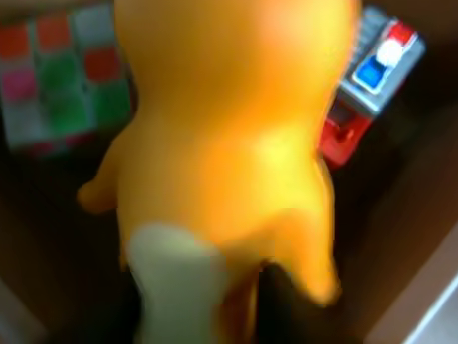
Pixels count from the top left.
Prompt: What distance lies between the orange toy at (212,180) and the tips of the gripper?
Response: About 3.8 centimeters from the orange toy at (212,180).

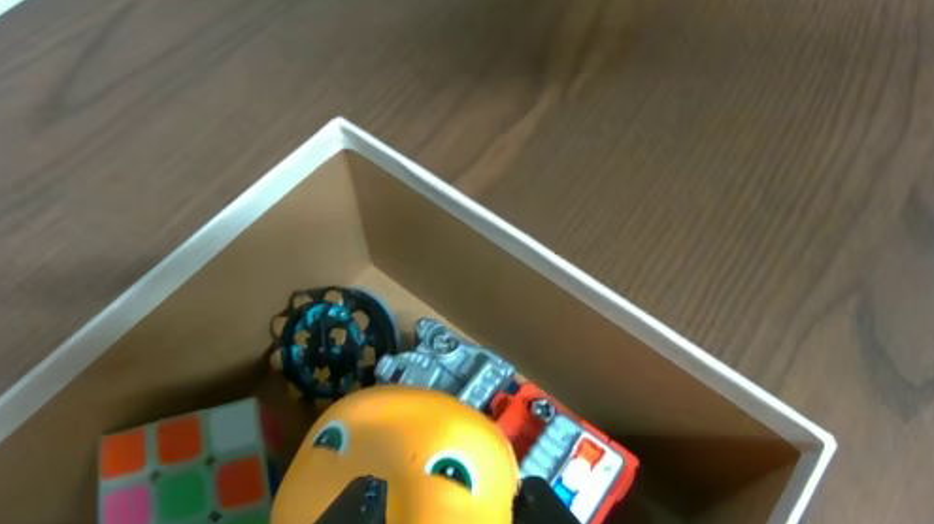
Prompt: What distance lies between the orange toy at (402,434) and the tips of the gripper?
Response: About 3.3 centimeters from the orange toy at (402,434).

